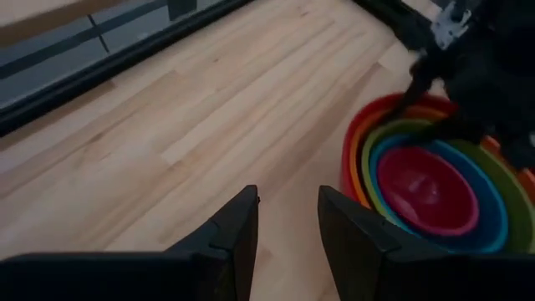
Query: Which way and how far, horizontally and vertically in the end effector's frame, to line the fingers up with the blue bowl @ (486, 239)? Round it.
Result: right: 8 inches / down: 5 inches
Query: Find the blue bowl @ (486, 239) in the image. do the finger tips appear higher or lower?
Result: higher
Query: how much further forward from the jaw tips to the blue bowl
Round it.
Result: 5 inches
